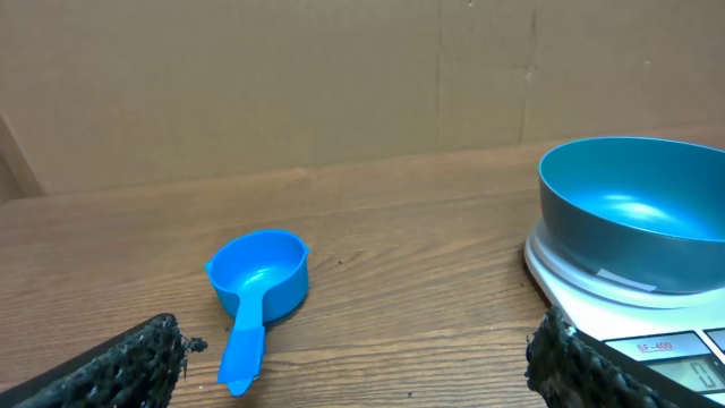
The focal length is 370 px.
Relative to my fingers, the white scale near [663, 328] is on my right.
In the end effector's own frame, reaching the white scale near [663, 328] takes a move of 21.4 centimeters to the right, 12.0 centimeters down and 12.4 centimeters forward.
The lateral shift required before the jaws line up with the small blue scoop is 10.6 centimeters to the left.
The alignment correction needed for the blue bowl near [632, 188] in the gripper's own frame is 26.1 centimeters to the right and 6.9 centimeters down.
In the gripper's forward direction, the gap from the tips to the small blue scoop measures 23.2 centimeters.
